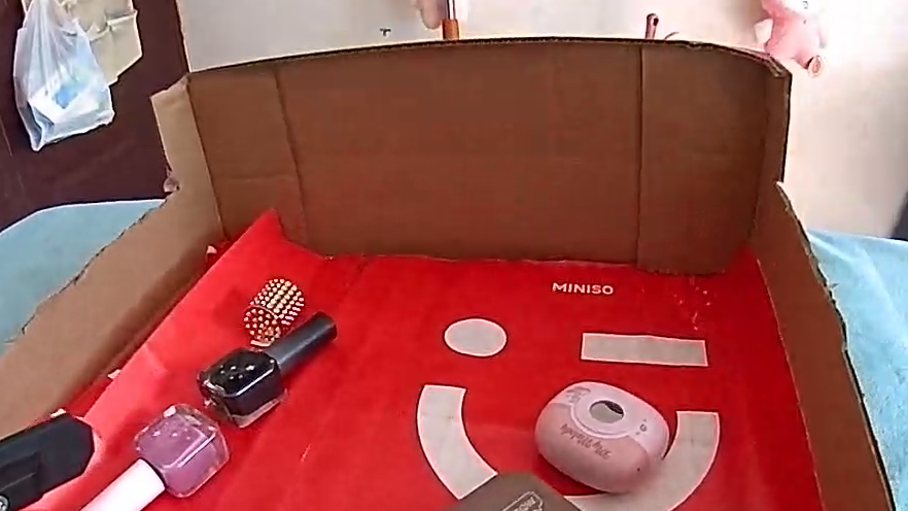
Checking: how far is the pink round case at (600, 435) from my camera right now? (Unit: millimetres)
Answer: 231
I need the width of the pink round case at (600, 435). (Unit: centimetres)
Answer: 4.9
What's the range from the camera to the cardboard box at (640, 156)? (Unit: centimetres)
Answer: 32.0
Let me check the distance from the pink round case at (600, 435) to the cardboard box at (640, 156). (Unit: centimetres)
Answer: 17.0
